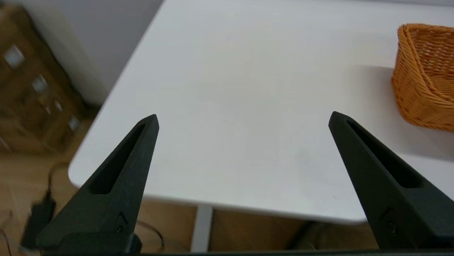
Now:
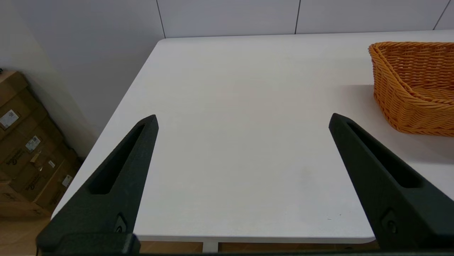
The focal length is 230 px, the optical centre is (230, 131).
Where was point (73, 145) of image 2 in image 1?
[78, 88]
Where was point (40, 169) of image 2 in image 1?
[47, 109]
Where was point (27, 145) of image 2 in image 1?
[33, 84]
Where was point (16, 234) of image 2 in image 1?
[29, 167]
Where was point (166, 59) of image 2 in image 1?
[179, 12]
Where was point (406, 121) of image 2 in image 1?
[417, 114]
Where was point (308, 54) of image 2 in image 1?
[330, 23]
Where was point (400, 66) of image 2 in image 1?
[427, 52]
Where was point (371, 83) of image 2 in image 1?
[392, 66]
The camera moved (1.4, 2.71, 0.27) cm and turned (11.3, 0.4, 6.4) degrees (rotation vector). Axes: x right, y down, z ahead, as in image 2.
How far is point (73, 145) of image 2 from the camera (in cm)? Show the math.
In image 1: (78, 88)
Lens distortion: small
Corrected for the turn = (78, 88) rotated by (-11.3, -0.4, -6.4) degrees = (76, 151)
Parallax in y = 151 - 145 = 6 px, too small to triangulate
Depth ≈ 109.2 cm
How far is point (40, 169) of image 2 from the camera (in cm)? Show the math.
In image 1: (47, 109)
Lens distortion: small
Corrected for the turn = (47, 109) rotated by (-11.3, -0.4, -6.4) degrees = (44, 175)
Parallax in y = 175 - 169 = 6 px, too small to triangulate
Depth ≈ 94.1 cm
